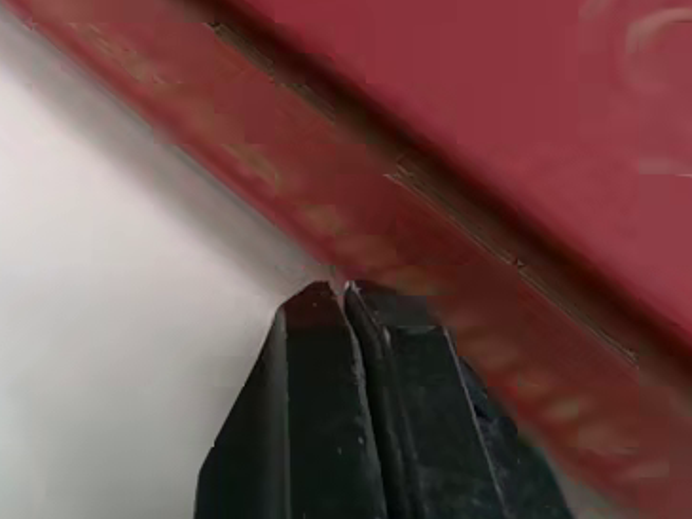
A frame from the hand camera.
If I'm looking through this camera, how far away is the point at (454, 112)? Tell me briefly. About 7.8 cm from the camera.
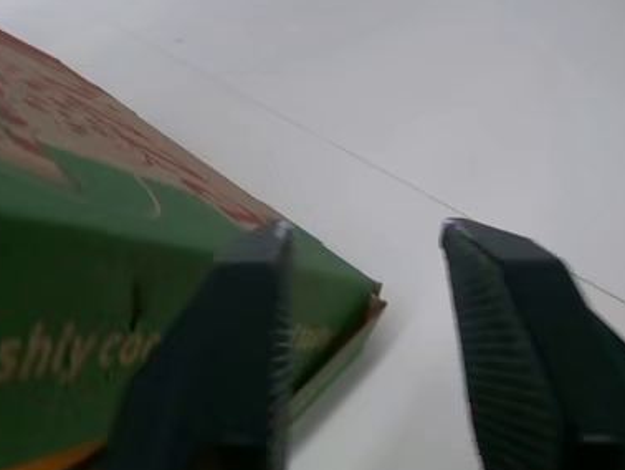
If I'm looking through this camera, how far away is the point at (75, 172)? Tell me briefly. About 11.9 cm from the camera.
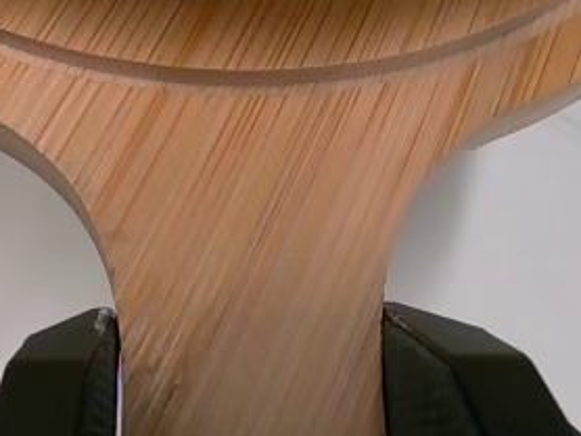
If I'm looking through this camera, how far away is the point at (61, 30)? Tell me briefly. About 10.9 cm from the camera.
